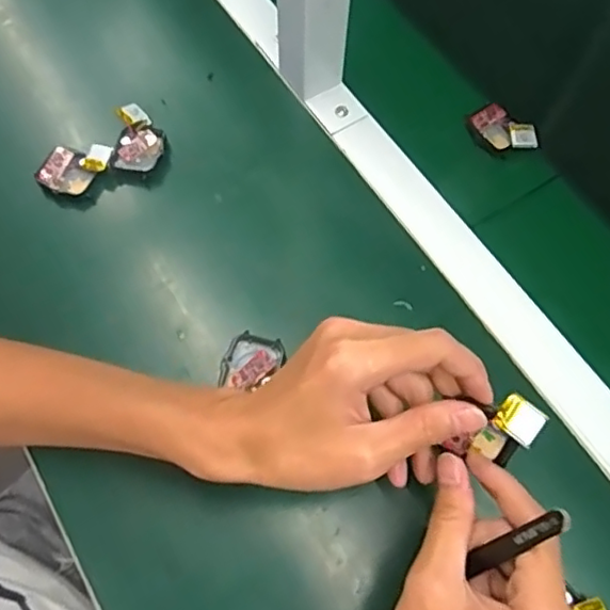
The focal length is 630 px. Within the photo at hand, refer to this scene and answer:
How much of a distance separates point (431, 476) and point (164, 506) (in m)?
0.164

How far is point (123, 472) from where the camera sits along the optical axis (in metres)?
0.403

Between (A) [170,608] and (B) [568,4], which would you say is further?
(B) [568,4]

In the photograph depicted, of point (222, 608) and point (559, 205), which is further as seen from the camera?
point (559, 205)

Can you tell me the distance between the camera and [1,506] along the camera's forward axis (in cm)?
62.2

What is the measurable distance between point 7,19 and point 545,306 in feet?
1.692

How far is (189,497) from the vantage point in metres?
0.408

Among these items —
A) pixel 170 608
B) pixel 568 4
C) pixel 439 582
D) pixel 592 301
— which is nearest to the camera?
pixel 439 582

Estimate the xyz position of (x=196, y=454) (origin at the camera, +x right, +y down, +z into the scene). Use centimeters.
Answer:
(-5.6, 7.6, 34.0)

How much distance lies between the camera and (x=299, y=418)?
0.319 metres

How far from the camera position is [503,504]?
1.067 ft

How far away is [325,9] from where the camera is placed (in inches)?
17.43

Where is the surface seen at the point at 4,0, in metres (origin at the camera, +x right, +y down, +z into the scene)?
(-0.273, -0.277, 0.551)

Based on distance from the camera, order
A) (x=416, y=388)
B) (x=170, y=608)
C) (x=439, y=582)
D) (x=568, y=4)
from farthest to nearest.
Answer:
(x=568, y=4), (x=170, y=608), (x=416, y=388), (x=439, y=582)

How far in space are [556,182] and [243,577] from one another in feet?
1.187

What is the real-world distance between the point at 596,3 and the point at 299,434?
0.651 meters

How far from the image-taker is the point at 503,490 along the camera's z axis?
1.078 feet

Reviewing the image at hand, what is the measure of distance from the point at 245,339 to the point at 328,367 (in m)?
0.139

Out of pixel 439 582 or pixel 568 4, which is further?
pixel 568 4

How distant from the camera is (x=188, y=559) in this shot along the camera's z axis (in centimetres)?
40.3

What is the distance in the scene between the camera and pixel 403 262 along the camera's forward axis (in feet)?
1.540

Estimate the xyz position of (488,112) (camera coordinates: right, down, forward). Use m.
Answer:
(0.152, -0.159, 0.505)

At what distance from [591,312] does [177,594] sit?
13.13 inches
